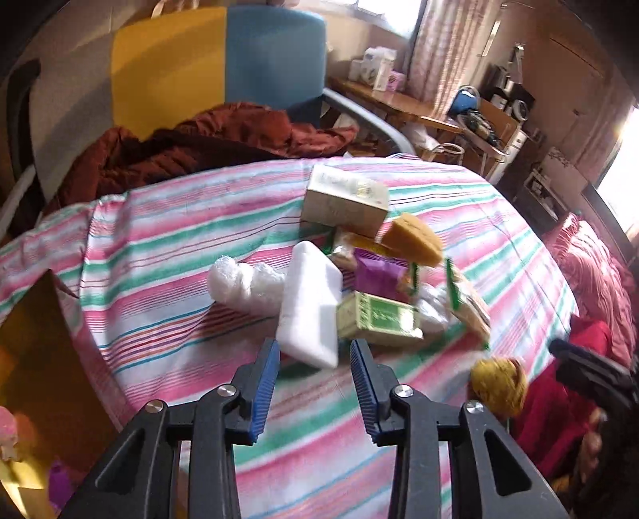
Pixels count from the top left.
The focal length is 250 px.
### Which one is more in the foreground, the surface at [501, 320] or the surface at [301, 395]? Use a full sentence.
Of the surface at [501, 320] and the surface at [301, 395], the shallower in depth is the surface at [301, 395].

### What depth would a depth sensor at the camera report for the surface at [295, 345]? Use a full sentence.
As far as I can tell, the surface at [295, 345] is 6 inches from the camera.

### Compute the norm of the vector from the surface at [295, 345] to the surface at [301, 395]. Use a full sentence.
The segment joining the surface at [295, 345] and the surface at [301, 395] has a length of 2 inches.

### For this image, determine the depth of the surface at [432, 316]. Use a full sentence.
Along the camera's viewing axis, the surface at [432, 316] is 8 inches out.

### which one is more distant the surface at [335, 483] or the surface at [111, 199]
Use a full sentence.
Of the surface at [335, 483] and the surface at [111, 199], the one with the larger depth is the surface at [111, 199].

### Taking depth into account, what's the distance between the surface at [334, 452] and the surface at [501, 320]? Use a full sentence.
Measured point to point, the surface at [334, 452] and the surface at [501, 320] are 11 inches apart.

### From where this photo was taken, how far away is the surface at [334, 452]? Use a full sentence.
The distance from the camera to the surface at [334, 452] is 6 inches.

